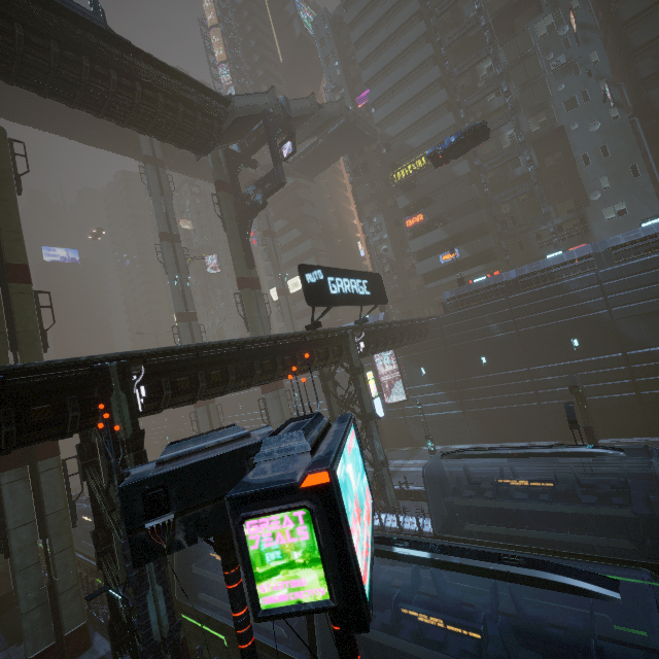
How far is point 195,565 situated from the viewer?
547 inches

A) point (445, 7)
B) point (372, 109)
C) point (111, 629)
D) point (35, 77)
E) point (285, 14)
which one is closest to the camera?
point (111, 629)

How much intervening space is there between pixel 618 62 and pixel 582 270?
31165mm

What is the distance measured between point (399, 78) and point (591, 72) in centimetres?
2015

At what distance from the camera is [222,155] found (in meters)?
30.3

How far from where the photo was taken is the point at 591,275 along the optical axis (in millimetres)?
23812

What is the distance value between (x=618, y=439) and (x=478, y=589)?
22.3 meters

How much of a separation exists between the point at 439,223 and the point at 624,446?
28.0m

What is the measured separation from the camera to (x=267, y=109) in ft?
92.1

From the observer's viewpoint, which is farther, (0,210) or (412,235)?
(412,235)

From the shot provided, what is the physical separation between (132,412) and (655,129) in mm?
47691

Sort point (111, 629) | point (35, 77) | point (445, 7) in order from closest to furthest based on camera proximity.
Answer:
point (111, 629) < point (35, 77) < point (445, 7)

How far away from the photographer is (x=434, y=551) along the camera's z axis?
27.0 ft

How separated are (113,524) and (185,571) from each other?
6.32 m

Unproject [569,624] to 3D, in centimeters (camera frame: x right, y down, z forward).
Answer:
(524, 644, 719)

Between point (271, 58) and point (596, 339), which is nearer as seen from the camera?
point (596, 339)

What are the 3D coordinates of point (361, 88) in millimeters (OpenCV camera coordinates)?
(4707, -35038, 47812)

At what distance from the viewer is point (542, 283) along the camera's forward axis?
26.0 meters

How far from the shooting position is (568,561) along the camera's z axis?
11.2 metres

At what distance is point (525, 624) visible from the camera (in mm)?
7523

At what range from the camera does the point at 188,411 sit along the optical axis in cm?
5956

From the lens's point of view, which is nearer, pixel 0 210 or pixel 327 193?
pixel 0 210

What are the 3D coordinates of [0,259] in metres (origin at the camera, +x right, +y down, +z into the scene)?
(-16.52, -3.49, 16.55)
